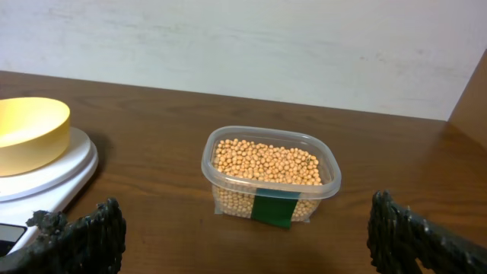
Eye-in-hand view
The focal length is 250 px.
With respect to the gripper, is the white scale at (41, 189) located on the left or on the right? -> Left
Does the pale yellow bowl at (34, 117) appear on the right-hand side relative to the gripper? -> No
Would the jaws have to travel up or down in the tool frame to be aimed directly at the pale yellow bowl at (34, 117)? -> Down
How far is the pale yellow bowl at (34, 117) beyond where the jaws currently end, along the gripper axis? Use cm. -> About 23 cm
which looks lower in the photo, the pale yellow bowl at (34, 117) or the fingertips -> The fingertips
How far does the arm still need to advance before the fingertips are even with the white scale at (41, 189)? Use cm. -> About 14 cm
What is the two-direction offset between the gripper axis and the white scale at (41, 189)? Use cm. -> 22 cm to the left, 9 cm down
